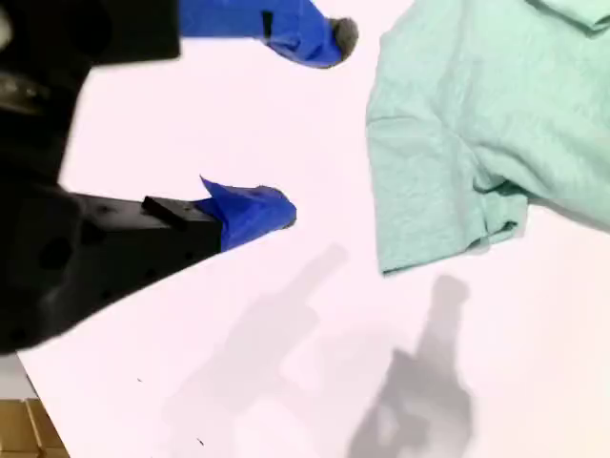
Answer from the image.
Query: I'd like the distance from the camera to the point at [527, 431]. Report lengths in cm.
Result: I'd say 13.4 cm.
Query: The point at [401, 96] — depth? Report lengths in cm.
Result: Approximately 16.1 cm.
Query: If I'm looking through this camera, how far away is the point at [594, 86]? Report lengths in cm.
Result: Approximately 12.4 cm.
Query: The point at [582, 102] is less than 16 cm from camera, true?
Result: yes
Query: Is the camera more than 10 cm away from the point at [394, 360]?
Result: yes
